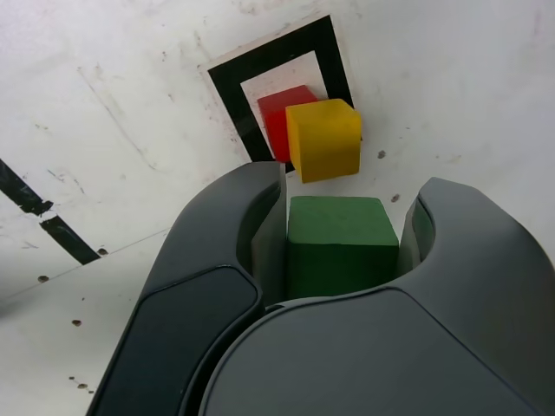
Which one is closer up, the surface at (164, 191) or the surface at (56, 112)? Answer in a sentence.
I'd say the surface at (56, 112).

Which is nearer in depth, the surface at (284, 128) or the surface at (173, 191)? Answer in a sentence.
The surface at (284, 128) is closest.

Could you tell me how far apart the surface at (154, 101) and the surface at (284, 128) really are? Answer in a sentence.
They're about 10.1 cm apart.

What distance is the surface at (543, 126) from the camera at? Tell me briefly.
Roughly 33.4 cm from the viewpoint.

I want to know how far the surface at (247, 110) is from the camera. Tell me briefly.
Somewhere near 27.2 cm.

